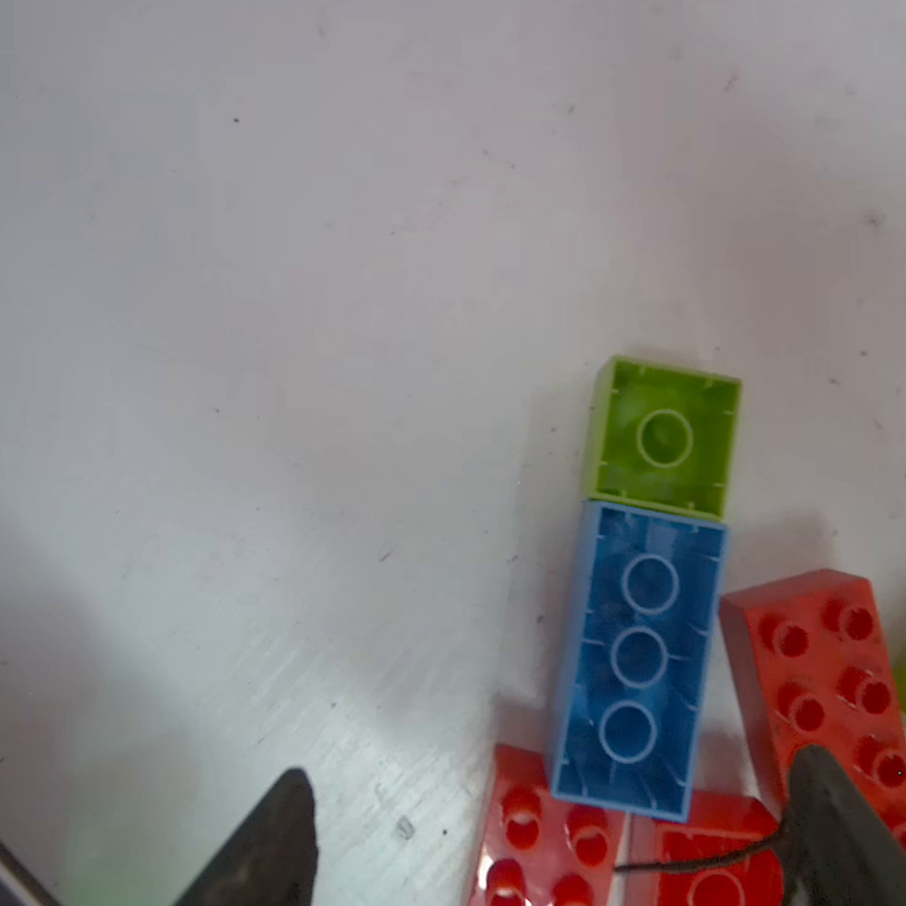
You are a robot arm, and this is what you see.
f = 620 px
> Trimming one side off the image so that the small square lime green brick at (x=666, y=411) is cut out, which side goes, the left or right?
A. left B. right
B
> Hit the small square lime green brick at (x=666, y=411) from its left side, as seen in the image: would it move toward the picture's middle?
A. no B. yes
A
> Which side should I shove the blue brick at (x=647, y=556) from, left or right, so it slides out of the frame across the more distant side edge?
A. right B. left
A
